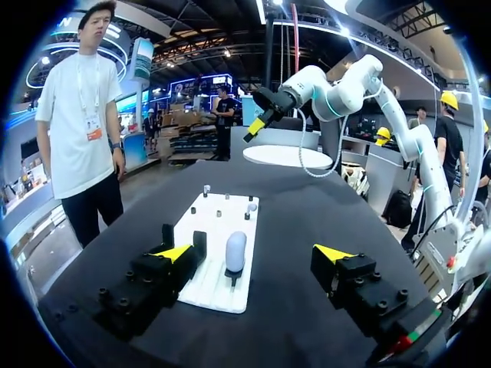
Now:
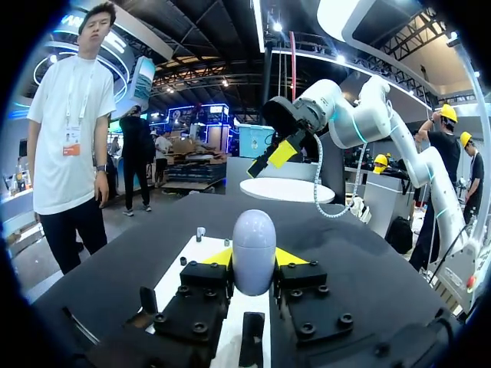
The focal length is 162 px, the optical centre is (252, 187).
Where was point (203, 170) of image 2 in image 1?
[208, 140]
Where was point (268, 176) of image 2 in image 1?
[269, 144]
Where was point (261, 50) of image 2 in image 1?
[263, 22]
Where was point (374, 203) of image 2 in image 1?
[375, 174]
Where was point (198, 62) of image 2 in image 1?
[197, 35]
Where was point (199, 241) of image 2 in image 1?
[205, 196]
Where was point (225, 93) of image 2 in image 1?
[228, 63]
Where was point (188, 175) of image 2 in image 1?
[194, 146]
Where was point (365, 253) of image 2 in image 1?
[344, 211]
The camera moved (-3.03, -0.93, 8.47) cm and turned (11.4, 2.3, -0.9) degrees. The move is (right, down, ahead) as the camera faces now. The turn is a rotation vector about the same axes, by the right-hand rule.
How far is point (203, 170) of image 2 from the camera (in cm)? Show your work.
Same point in image 1: (208, 140)
Lens distortion: small
Without the rotation = (208, 140) rotated by (-11.4, -2.3, 0.9) degrees = (203, 172)
Shift in y = 172 - 170 = 2 px, too small to triangulate
Depth ≈ 292.9 cm
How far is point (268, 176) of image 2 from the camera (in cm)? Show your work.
Same point in image 1: (269, 144)
Lens distortion: small
Without the rotation = (269, 144) rotated by (-11.4, -2.3, 0.9) degrees = (262, 177)
Shift in x = 262 - 268 = -6 px, too small to triangulate
Depth ≈ 140.7 cm
